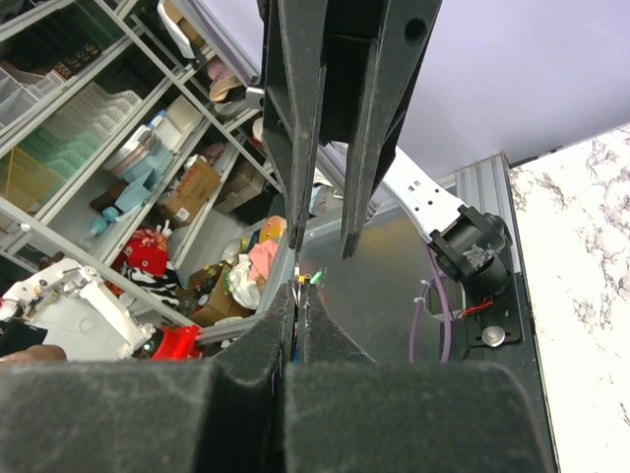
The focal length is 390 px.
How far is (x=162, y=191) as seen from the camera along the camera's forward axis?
2.208 m

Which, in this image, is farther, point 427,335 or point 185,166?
point 185,166

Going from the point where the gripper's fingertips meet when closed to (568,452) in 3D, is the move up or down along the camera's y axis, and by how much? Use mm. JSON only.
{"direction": "down", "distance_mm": 201}

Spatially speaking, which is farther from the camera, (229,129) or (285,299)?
(229,129)

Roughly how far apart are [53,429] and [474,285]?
565mm

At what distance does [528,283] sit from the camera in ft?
1.772

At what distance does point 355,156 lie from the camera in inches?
5.70

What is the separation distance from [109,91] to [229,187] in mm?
962

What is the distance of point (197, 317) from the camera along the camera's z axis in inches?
84.64

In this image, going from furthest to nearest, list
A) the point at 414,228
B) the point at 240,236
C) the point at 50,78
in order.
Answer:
the point at 240,236 > the point at 50,78 > the point at 414,228

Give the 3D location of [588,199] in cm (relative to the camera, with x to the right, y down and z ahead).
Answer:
(39.6, -5.7, 56.0)

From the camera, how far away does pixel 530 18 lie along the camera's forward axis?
558 millimetres

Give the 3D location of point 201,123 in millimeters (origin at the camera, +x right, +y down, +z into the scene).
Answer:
(-800, -789, 2647)

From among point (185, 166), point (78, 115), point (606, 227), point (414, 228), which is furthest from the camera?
point (185, 166)

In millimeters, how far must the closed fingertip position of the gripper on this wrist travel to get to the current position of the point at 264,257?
2069

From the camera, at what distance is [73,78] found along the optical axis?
2032mm

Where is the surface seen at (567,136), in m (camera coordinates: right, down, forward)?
(0.446, -0.182, 0.683)

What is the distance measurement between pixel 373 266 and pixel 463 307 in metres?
0.225

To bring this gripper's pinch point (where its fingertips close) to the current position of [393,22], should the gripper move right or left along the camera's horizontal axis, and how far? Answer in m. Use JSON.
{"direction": "right", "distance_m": 0.032}

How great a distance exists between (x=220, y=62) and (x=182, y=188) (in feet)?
2.532

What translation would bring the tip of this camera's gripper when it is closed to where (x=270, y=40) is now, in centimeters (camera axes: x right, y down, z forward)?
(-1.4, -10.5, 1.6)

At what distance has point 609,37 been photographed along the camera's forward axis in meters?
0.556

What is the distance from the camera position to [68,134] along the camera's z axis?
204.1 cm

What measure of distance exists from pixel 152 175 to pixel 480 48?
197.4 cm

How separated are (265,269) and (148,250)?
2.005ft

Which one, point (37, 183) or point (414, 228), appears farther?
point (37, 183)

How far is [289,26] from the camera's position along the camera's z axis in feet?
0.436
